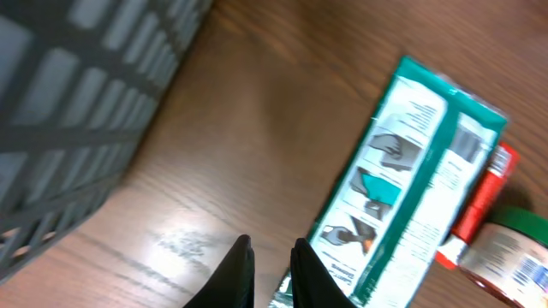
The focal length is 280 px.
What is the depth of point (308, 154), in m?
0.293
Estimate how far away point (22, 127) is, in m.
0.088
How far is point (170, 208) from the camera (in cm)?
27.8
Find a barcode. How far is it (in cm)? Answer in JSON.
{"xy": [465, 146], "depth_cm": 29.6}
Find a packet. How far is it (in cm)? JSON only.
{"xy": [381, 226], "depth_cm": 28.2}
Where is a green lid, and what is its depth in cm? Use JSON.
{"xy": [512, 217], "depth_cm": 28.1}
